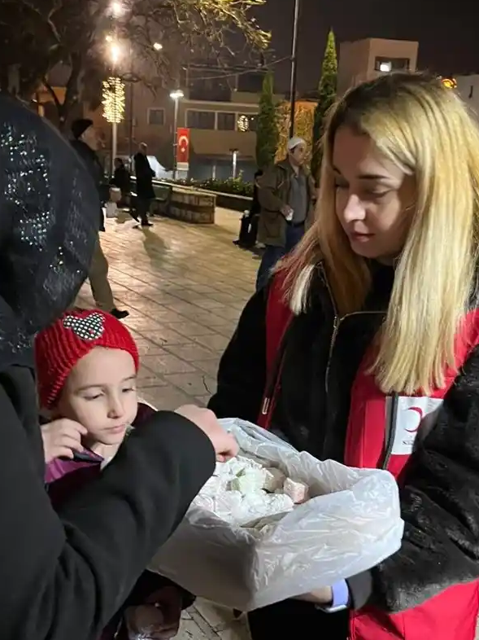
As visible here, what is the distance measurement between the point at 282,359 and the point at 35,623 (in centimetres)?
109

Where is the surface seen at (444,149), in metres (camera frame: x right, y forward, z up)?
(0.42, 1.58, 0.35)

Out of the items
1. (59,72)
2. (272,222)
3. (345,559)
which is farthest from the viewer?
(59,72)

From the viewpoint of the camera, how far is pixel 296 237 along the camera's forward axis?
10.2 m

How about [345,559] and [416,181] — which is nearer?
[345,559]

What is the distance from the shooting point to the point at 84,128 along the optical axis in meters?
8.87

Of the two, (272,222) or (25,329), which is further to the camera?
(272,222)

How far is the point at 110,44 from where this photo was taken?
19.7 meters

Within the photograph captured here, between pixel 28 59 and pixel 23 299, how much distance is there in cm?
2025

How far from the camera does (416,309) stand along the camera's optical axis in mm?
1523

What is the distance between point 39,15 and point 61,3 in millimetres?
629

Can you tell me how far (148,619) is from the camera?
1.62 metres

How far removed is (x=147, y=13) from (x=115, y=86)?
9.00ft

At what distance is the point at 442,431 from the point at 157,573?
71 cm

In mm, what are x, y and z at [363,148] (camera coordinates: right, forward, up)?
(262, 1628, 361)

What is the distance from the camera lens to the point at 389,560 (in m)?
1.45

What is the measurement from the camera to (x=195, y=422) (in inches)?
44.0

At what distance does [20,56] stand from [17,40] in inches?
14.7

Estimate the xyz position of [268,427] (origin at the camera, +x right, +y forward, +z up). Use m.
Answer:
(0.07, 1.85, -0.27)

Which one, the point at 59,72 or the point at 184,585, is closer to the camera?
the point at 184,585

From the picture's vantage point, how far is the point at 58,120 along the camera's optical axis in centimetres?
2042

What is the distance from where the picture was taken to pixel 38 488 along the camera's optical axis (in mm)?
823

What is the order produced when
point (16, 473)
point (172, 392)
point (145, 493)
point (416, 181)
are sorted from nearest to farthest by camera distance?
point (16, 473) → point (145, 493) → point (416, 181) → point (172, 392)
